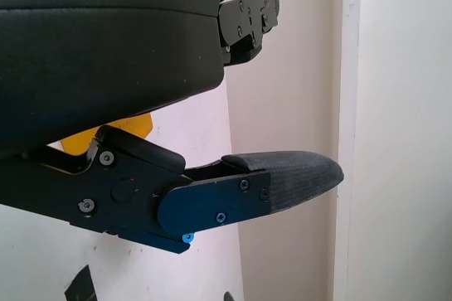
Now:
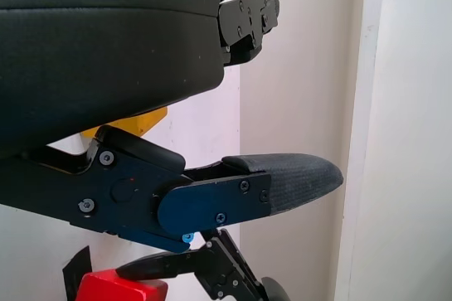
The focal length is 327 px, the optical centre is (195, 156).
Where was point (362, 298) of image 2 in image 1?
[361, 271]
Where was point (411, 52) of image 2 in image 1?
[395, 27]
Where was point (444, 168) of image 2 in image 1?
[433, 140]
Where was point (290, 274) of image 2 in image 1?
[290, 255]
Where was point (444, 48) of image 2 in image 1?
[427, 20]
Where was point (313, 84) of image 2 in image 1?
[298, 68]
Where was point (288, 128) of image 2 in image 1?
[277, 113]
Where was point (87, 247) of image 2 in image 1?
[87, 266]
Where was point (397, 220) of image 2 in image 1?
[390, 194]
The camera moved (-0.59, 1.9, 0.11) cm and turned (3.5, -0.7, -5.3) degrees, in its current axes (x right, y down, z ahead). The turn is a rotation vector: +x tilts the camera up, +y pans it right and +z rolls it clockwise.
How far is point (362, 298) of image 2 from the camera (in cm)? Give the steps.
In image 1: (361, 271)
Lens distortion: small
Without the rotation = (361, 271) rotated by (-3.5, 0.7, 5.3) degrees = (358, 310)
Disparity in y = 310 − 298 = 12 px
Pixels from centre = 310 − 156 = 154 px
Depth = (focal length × move down − pixels from centre × move ahead) ÷ disparity = (327 × 1.9 − 154 × 0.11) ÷ 12 = (621.3 − 16.94) ÷ 12 = 604.36 ÷ 12 = 50.4 cm
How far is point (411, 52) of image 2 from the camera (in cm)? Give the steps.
In image 1: (395, 27)
Lens distortion: small
Without the rotation = (395, 27) rotated by (-3.5, 0.7, 5.3) degrees = (406, 67)
Disparity in y = 67 − 52 = 15 px
Pixels from centre = 67 − 156 = -89 px
Depth = (focal length × move down − pixels from centre × move ahead) ÷ disparity = (327 × 1.9 − (-89) × 0.11) ÷ 15 = (621.3 − (-9.79)) ÷ 15 = 631.09 ÷ 15 = 42.1 cm
